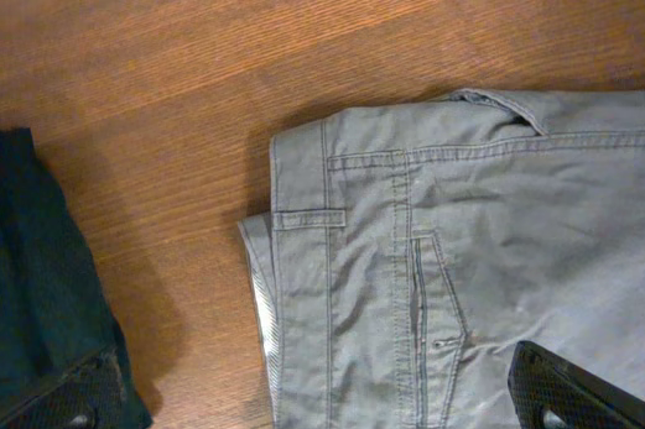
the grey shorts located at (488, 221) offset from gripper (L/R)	right 0.113 m
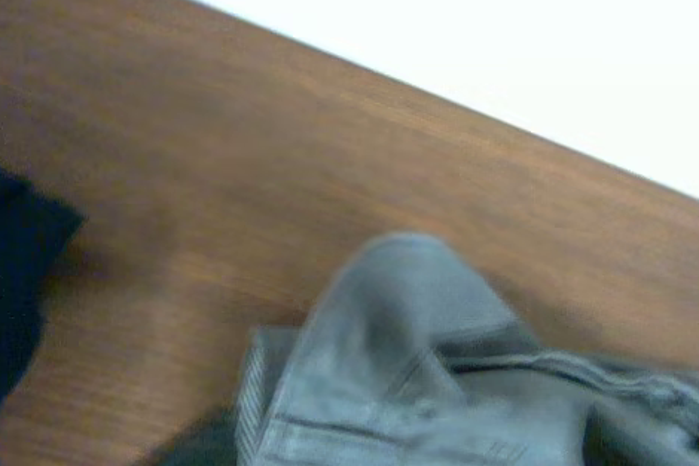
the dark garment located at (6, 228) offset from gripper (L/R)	left 0.137 m
